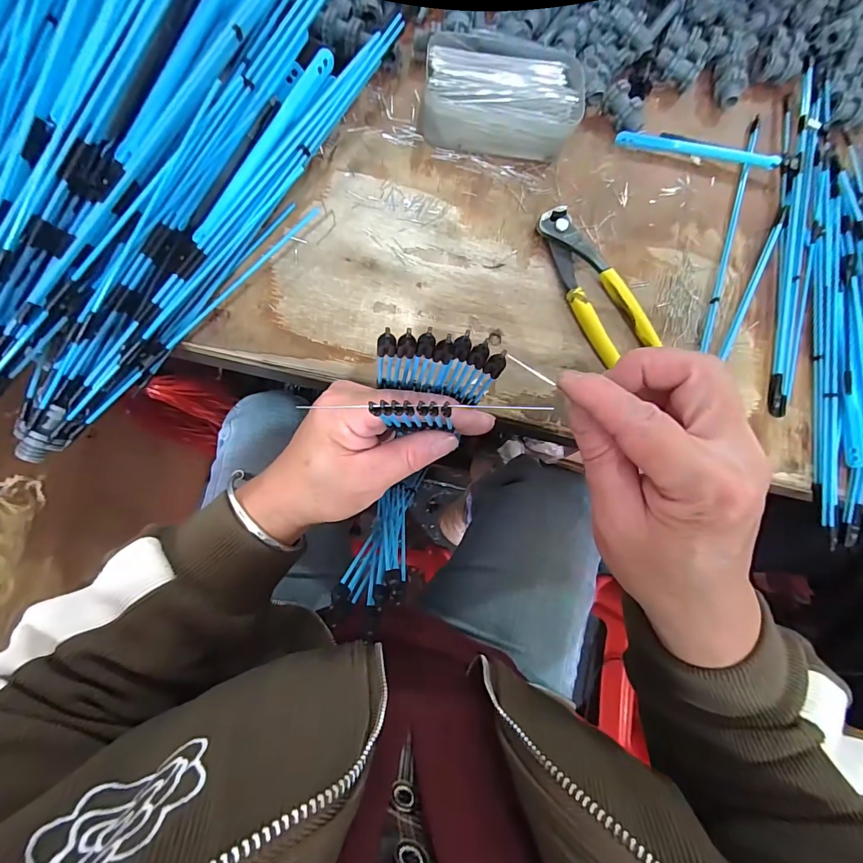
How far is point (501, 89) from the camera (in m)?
0.309
